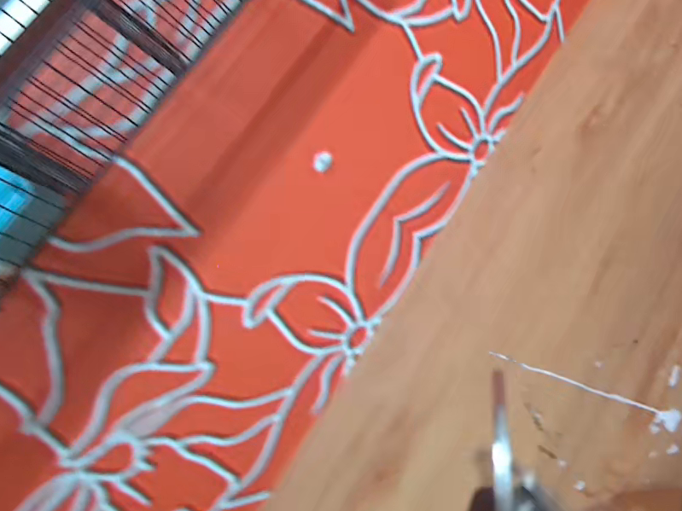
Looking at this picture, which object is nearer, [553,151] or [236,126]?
[553,151]

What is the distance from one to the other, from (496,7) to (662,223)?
37.5 centimetres

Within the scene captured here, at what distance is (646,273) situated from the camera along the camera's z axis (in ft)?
1.029

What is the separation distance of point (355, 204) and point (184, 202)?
15.6 centimetres

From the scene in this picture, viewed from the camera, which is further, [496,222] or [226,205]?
[226,205]

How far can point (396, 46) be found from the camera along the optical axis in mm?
593

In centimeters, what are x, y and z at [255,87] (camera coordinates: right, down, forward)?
(-7.5, -15.2, 57.6)

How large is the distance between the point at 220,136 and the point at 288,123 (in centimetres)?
6.1

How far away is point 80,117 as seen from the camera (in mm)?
544

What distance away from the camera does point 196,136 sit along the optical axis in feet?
1.887

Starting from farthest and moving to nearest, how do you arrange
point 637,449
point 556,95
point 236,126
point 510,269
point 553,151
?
point 236,126, point 556,95, point 553,151, point 510,269, point 637,449

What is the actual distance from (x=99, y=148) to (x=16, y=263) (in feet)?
0.482

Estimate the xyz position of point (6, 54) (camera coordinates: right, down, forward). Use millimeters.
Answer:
(-243, -147, 509)

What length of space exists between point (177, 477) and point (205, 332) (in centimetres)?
12.8

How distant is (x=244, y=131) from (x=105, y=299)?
180mm

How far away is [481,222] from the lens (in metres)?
0.530

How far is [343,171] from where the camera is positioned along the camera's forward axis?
1.986ft

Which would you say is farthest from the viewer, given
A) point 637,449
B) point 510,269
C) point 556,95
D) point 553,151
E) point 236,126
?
point 236,126

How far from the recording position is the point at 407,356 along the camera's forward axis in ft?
1.694

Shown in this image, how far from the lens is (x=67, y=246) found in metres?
0.575

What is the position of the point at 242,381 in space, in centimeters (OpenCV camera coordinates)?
(-8.5, 11.1, 62.2)

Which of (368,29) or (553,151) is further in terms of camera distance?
(368,29)

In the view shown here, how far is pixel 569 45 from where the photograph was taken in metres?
0.570
